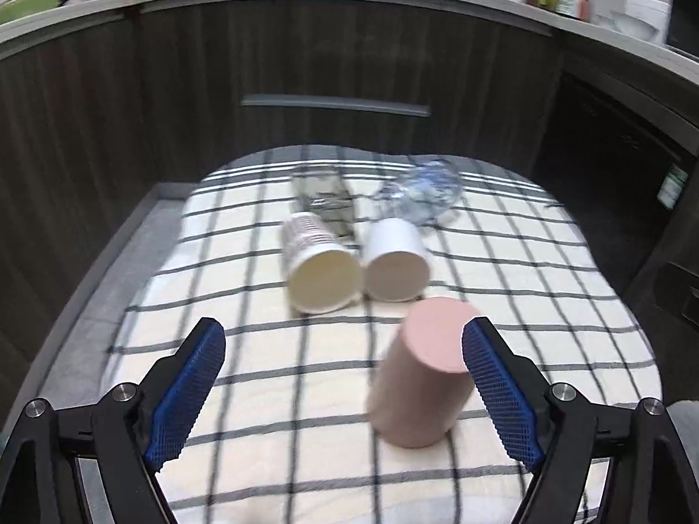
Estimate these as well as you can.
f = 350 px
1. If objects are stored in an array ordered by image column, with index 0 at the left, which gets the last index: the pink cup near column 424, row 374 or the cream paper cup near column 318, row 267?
The pink cup
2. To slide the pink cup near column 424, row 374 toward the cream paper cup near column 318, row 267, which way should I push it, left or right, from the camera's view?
Left
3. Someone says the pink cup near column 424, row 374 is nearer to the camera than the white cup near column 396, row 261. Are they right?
Yes
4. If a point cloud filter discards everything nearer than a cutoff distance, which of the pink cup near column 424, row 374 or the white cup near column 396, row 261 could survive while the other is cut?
The white cup
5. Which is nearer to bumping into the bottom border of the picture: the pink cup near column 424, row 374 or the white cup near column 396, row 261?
The pink cup
